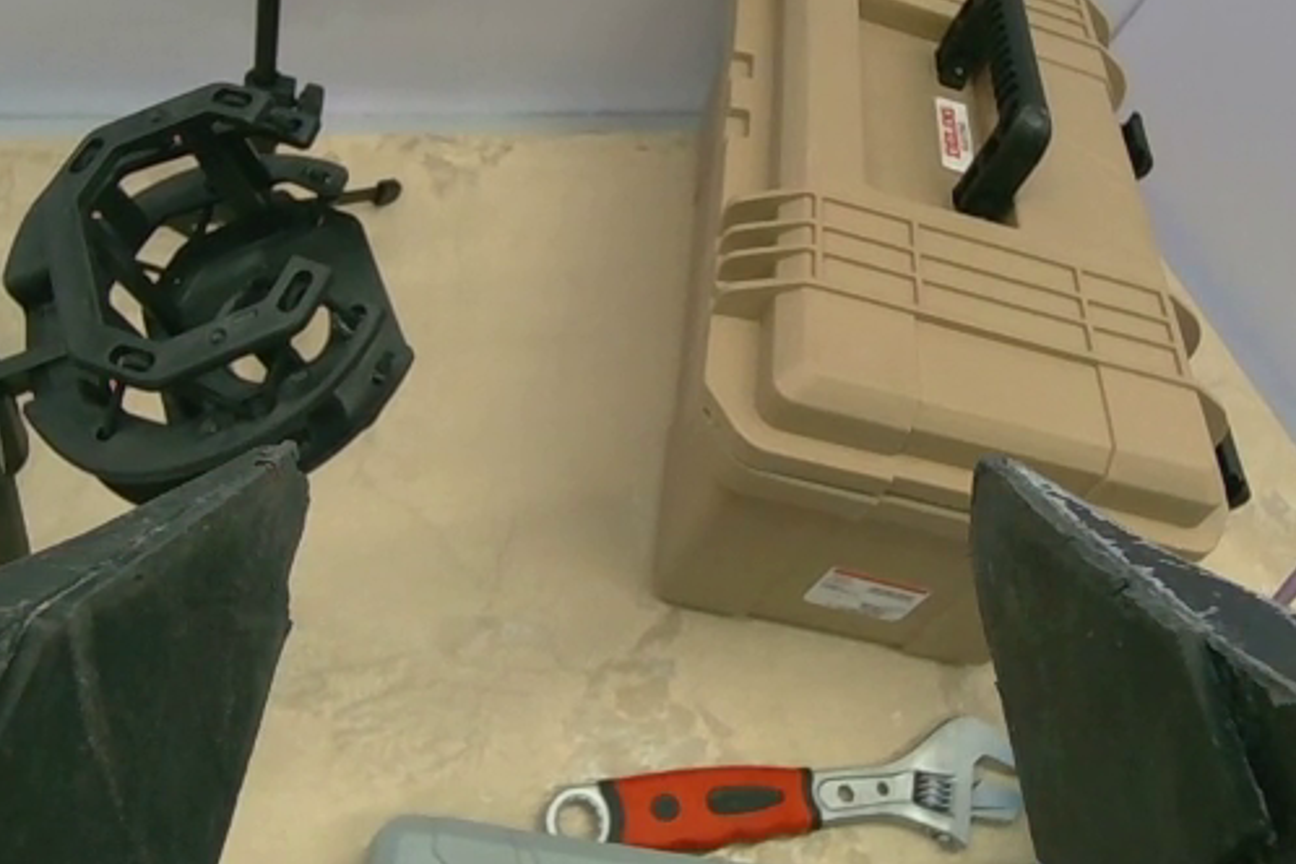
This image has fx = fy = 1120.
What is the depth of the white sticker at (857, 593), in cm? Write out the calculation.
Actual span ~ 5.6 cm
Endpoints: (812, 584), (917, 606)
Span in the image = sqrt((917 - 812)**2 + (606 - 584)**2) = 107 px
Distance = focal length * actual span / span in the image = 1120 * 5.6 / 107 = 58.6 cm
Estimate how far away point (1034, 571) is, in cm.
12.0
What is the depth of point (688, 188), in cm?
80.9
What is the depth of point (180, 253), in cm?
30.5
